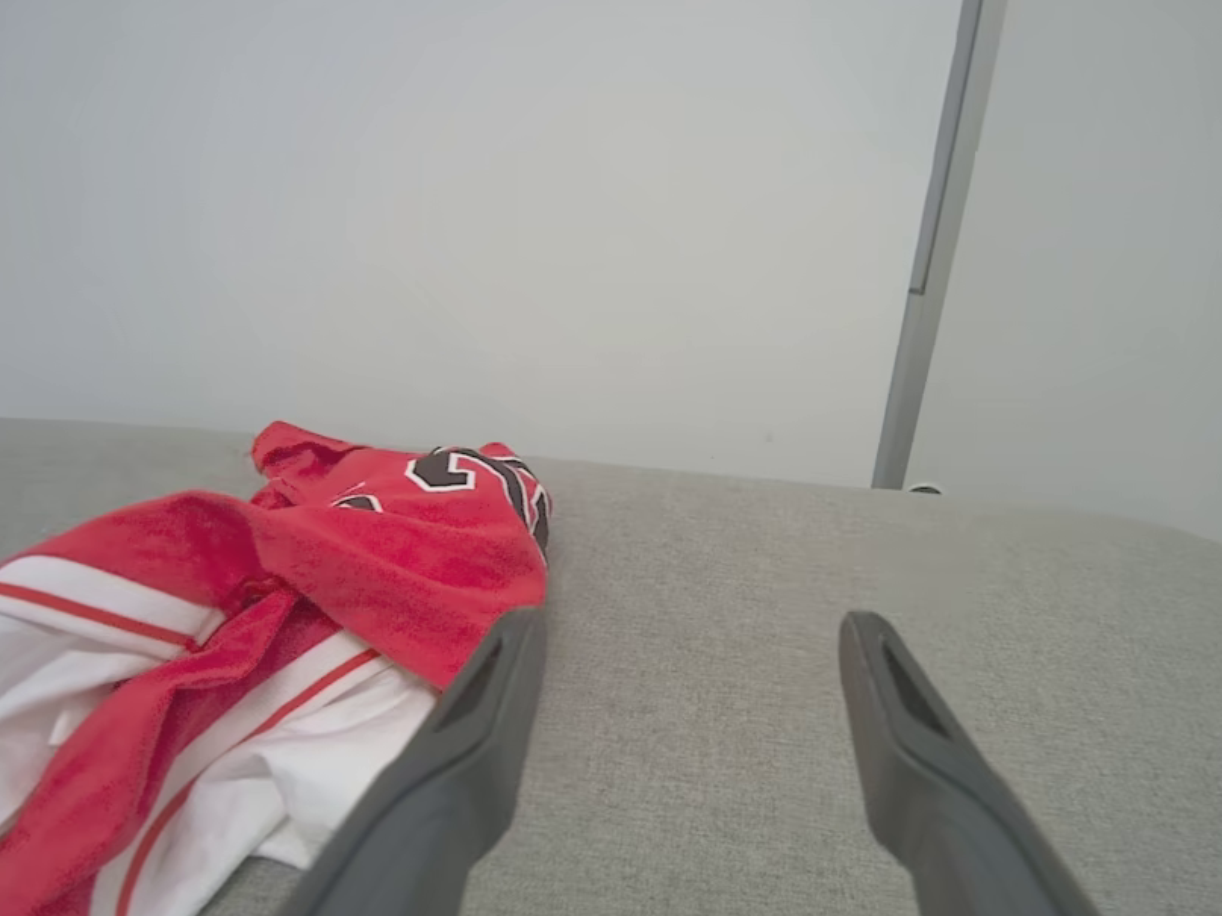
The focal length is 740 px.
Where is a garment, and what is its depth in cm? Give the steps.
Location: (168, 638)
Endpoints: (34, 545), (245, 857)
Span in the image = sqrt((245 - 34)**2 + (857 - 545)**2) = 377 px
Actual span ~ 10.7 cm
Depth = focal length * actual span / span in the image = 740 * 10.7 / 377 = 21.0 cm
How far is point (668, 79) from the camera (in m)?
0.569
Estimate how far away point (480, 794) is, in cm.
8.2
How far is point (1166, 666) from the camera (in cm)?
32.8
